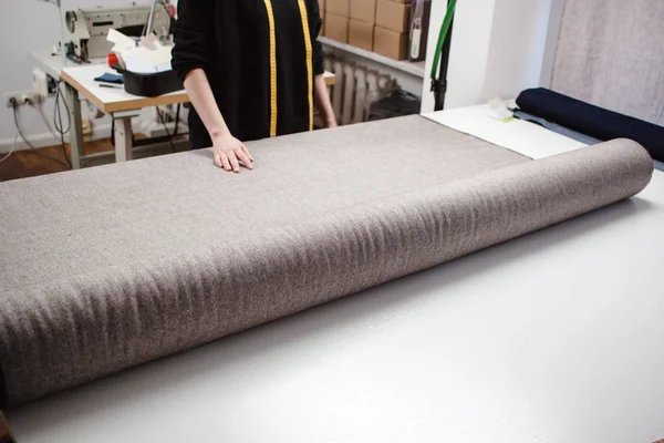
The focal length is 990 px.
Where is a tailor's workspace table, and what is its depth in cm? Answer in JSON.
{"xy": [105, 103], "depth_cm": 385.7}
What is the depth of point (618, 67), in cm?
370.9
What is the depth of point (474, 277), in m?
2.682
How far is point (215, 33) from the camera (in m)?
3.145
